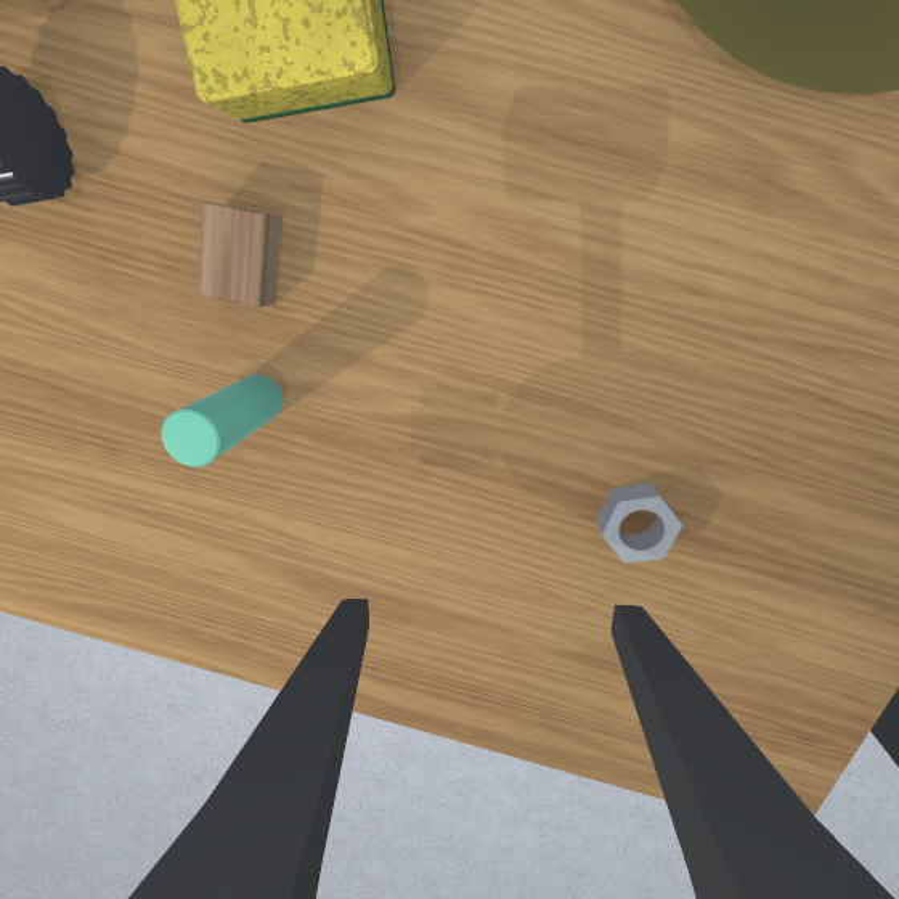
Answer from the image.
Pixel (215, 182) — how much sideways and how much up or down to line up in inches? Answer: left: 4.6, then up: 4.1
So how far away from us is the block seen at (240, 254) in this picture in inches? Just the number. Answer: 9.7
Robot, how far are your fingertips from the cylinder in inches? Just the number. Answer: 5.3
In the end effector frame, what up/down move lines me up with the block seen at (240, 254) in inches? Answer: up: 3.0
